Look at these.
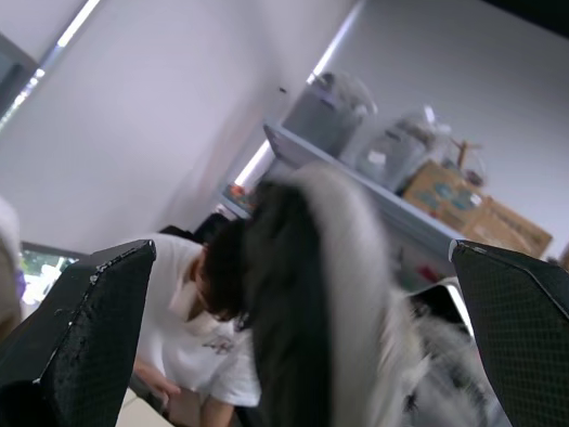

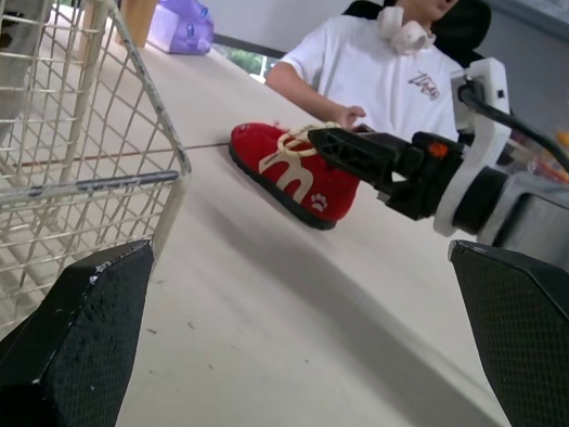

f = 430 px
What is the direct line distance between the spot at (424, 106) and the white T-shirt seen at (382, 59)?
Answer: It comes to 14.5 centimetres.
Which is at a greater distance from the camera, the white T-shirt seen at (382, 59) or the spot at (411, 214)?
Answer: The white T-shirt seen at (382, 59) is the more distant one.
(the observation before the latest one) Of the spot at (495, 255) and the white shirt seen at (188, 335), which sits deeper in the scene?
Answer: The white shirt seen at (188, 335).
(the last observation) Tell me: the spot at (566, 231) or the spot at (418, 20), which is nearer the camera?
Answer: The nearer one is the spot at (566, 231).
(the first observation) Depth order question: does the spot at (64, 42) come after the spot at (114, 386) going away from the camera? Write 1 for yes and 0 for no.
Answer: 1
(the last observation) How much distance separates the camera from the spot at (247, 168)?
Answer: It's about 40.1 centimetres away.
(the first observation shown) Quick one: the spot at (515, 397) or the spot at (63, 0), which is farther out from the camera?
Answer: I think the spot at (63, 0).
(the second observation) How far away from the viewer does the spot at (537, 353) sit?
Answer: 7.1 centimetres or so.
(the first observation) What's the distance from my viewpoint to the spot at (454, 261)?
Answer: Depth: 10.9 centimetres.
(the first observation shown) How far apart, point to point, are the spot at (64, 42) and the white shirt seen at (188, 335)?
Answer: That's roughly 80.0 centimetres.
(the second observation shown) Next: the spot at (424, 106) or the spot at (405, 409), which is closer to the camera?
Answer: The closer one is the spot at (405, 409).
